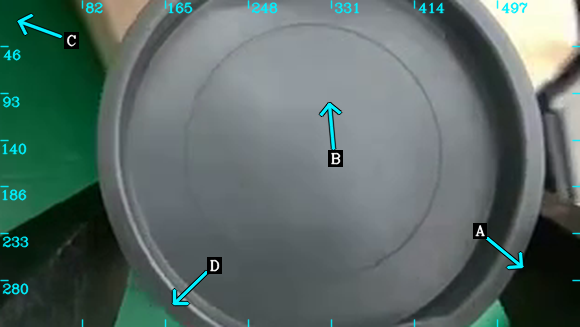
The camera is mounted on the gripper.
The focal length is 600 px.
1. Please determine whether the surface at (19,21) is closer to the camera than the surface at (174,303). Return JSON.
{"value": false}
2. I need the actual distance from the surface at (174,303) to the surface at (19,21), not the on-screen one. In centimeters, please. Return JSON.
{"value_cm": 11.0}
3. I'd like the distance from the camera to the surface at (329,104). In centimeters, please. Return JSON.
{"value_cm": 9.0}
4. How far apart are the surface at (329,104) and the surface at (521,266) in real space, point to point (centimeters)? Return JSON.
{"value_cm": 3.9}
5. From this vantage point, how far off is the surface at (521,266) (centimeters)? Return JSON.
{"value_cm": 9.5}
